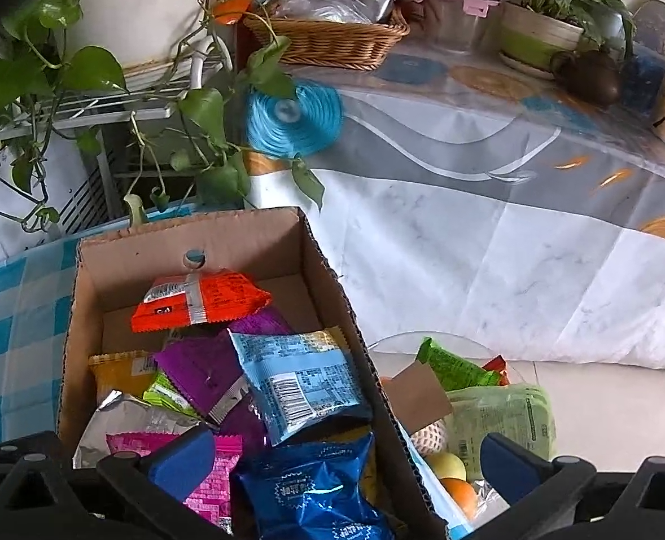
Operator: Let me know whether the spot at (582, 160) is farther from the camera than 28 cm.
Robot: Yes.
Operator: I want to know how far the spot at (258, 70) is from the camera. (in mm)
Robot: 369 mm.
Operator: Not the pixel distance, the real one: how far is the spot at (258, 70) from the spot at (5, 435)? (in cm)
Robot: 39 cm.
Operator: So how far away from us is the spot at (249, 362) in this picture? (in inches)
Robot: 9 in.
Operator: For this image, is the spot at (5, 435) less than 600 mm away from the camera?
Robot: Yes.
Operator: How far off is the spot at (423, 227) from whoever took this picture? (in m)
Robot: 0.51 m.
